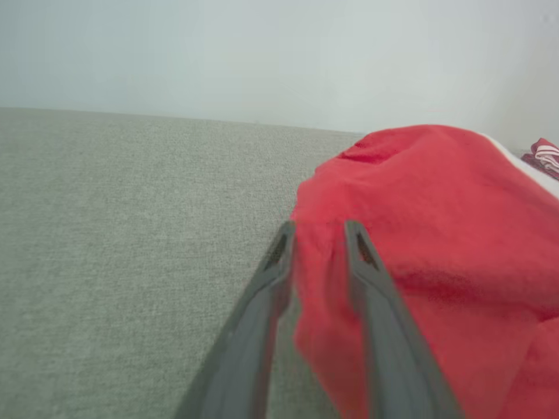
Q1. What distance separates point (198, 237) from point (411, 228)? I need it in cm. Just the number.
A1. 12.6

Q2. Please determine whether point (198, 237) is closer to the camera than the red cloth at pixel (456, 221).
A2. no

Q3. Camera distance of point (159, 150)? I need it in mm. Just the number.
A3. 252

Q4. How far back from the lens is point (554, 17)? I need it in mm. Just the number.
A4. 453

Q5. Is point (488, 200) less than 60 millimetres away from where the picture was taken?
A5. no

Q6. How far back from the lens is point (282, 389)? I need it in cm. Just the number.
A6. 12.3

